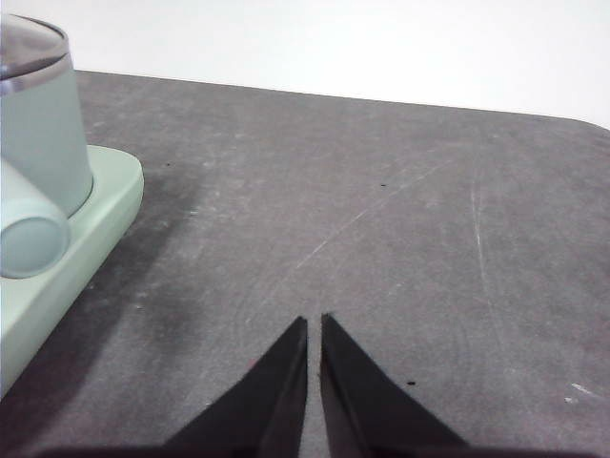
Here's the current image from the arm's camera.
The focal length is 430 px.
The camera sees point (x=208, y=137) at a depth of 50.8 centimetres.
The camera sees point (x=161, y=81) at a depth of 66.6 centimetres.
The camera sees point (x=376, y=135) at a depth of 56.3 centimetres.
